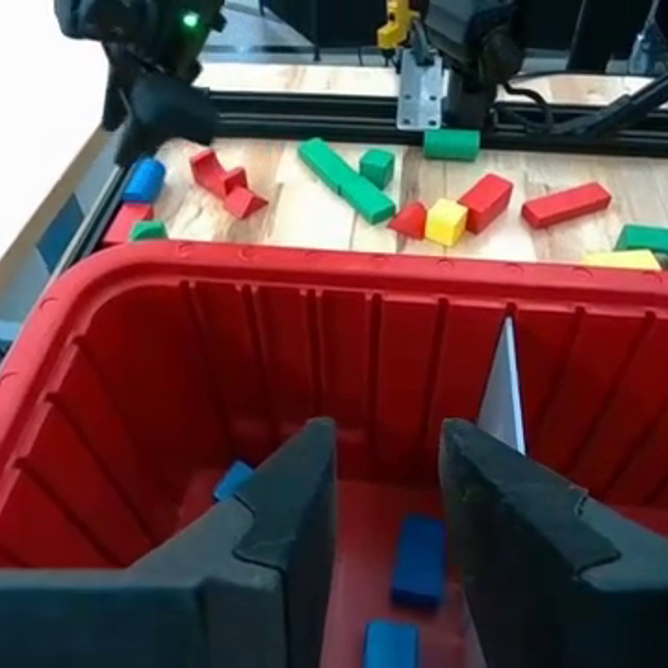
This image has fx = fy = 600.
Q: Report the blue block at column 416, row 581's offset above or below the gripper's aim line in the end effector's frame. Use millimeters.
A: down 204 millimeters
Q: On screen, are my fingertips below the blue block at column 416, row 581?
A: no
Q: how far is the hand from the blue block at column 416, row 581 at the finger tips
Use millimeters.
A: about 282 millimeters
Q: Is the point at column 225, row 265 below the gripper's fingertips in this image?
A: no
